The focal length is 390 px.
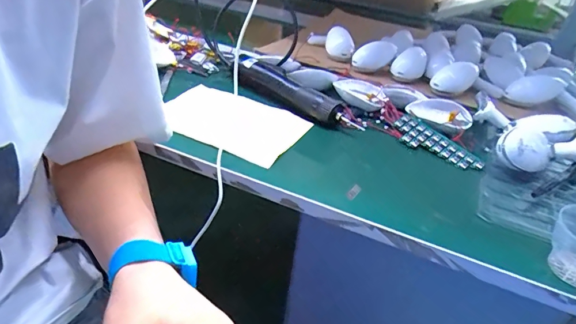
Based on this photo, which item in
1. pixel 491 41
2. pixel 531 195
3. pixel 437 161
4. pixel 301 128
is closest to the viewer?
pixel 531 195

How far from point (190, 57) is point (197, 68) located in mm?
26

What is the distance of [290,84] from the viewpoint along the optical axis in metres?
0.544

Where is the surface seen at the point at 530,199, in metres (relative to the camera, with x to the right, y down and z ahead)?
(0.260, 0.040, 0.421)

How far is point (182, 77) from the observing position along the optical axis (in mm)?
598

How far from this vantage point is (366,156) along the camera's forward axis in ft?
1.554

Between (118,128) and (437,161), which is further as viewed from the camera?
(437,161)

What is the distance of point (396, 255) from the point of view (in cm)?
39.3

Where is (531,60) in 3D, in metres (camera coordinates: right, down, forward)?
(0.484, -0.201, 0.781)

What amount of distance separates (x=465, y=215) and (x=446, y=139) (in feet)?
0.424

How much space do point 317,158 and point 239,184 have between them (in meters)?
0.099

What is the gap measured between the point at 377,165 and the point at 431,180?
0.062m

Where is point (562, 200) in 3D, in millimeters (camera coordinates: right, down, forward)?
(293, 42, 420)

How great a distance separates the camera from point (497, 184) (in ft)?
1.439

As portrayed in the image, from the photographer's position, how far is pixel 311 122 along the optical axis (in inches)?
20.40

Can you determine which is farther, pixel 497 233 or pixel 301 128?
pixel 301 128

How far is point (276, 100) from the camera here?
0.545 meters

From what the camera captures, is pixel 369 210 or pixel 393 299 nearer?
pixel 369 210

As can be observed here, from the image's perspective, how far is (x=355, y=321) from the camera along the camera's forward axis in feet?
1.779

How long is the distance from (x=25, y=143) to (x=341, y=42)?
1.802ft

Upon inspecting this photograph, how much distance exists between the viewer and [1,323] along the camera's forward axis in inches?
12.37

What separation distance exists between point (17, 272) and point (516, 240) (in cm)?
43.2

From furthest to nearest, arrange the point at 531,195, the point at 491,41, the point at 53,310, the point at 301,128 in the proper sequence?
the point at 491,41, the point at 301,128, the point at 531,195, the point at 53,310
